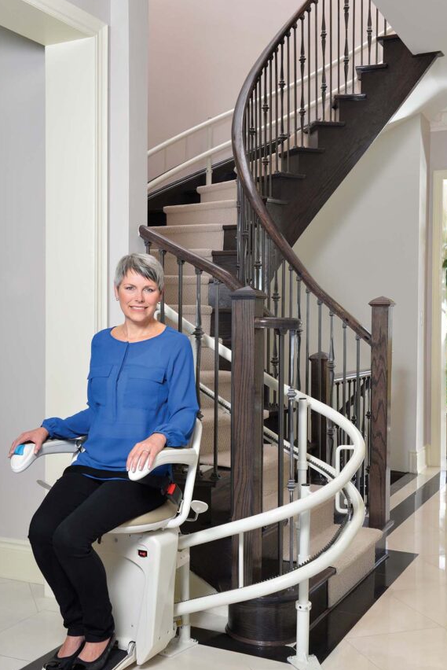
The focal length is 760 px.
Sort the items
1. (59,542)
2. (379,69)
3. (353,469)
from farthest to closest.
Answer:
(379,69) > (353,469) > (59,542)

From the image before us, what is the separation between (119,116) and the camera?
132 inches

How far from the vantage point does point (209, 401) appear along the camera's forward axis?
392 cm

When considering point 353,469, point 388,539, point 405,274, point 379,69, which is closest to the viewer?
point 353,469

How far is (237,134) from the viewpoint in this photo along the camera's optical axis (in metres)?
4.24

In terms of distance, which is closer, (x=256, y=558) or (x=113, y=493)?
(x=113, y=493)

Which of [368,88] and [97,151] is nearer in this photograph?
[97,151]

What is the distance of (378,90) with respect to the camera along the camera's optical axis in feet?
18.2

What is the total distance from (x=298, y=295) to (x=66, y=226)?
4.16 ft

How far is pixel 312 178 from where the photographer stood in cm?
537

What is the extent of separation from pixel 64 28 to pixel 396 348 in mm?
4366

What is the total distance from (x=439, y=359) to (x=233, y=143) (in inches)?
142

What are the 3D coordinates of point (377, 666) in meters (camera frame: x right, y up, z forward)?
(0.56, -1.21, 2.77)

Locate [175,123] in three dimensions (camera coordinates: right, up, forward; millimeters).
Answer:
(-459, 2020, 7260)

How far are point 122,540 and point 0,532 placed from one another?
53.7 inches

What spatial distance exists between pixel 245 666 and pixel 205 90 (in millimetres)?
5685

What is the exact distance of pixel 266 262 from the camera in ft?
13.9

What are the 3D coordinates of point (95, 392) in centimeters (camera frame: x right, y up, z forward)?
(-46, -20, 270)

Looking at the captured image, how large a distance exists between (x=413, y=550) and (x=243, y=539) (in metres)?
1.74

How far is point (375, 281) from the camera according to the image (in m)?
6.82

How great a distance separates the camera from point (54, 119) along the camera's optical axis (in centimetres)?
337

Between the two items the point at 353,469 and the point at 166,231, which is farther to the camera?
the point at 166,231

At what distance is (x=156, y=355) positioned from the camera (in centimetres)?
265
